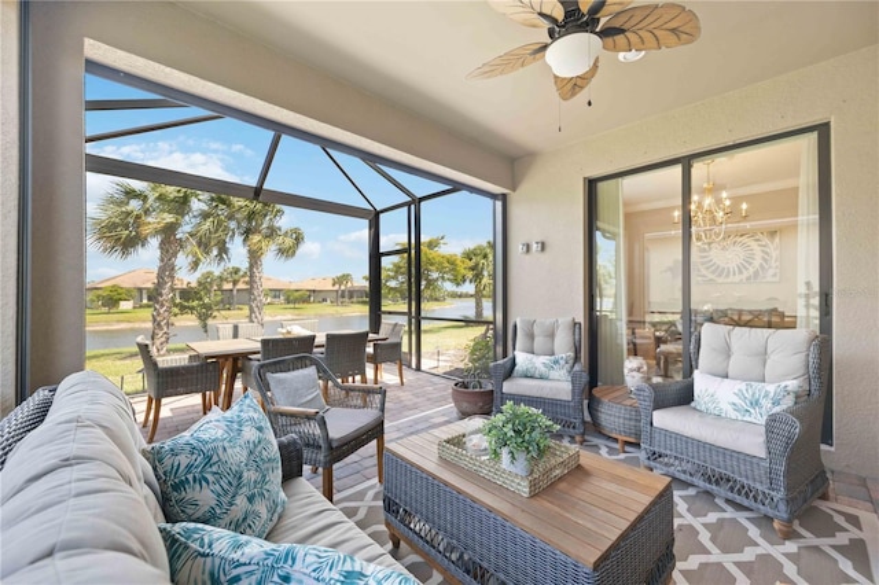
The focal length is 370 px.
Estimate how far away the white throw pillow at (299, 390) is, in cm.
238.5
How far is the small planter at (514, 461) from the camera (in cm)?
153.6
